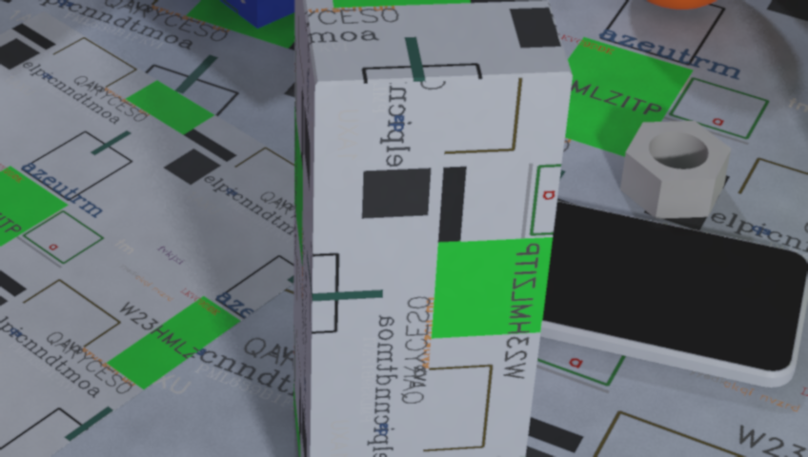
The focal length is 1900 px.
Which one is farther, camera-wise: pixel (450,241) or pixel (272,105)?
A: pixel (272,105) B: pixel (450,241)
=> A
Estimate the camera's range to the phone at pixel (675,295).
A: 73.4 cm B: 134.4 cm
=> A
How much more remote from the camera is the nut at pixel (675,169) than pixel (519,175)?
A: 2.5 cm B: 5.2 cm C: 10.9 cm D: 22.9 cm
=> D
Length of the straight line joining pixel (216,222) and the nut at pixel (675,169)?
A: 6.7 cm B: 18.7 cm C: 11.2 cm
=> B
